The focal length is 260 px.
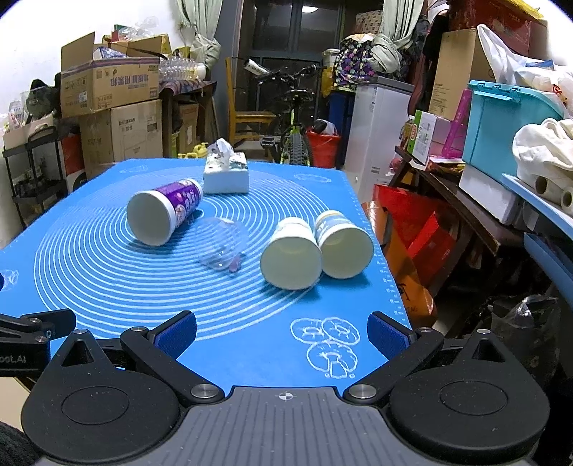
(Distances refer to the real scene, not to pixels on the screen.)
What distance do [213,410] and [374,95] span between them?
1612 mm

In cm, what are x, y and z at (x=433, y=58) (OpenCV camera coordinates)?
(69.1, -88.8, 84.5)

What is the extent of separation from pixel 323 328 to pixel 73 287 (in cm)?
31.3

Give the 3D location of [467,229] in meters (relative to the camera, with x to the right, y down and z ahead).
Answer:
(0.506, -0.065, 0.607)

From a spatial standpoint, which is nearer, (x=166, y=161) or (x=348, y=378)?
(x=348, y=378)

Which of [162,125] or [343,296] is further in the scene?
[162,125]

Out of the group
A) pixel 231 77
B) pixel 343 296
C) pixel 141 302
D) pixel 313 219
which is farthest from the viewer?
pixel 231 77

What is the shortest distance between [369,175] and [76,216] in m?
1.485

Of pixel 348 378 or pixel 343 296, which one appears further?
pixel 343 296

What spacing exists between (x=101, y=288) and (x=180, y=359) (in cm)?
15.2

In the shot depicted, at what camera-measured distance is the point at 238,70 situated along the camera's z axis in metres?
2.141

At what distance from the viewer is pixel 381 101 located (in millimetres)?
1246

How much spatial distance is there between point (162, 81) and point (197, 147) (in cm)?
65.9

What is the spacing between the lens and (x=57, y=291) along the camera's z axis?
257 millimetres

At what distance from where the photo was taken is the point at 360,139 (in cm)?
160.2

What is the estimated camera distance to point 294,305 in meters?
0.291

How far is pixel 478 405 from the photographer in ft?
0.137

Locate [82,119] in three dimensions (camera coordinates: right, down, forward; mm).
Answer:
(-929, -617, 873)

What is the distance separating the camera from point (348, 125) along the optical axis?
6.549 feet

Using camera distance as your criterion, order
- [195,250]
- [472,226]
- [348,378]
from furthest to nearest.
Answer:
[472,226]
[195,250]
[348,378]

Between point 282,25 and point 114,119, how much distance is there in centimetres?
260.1

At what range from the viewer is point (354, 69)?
1.710m

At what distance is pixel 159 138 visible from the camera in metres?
1.252
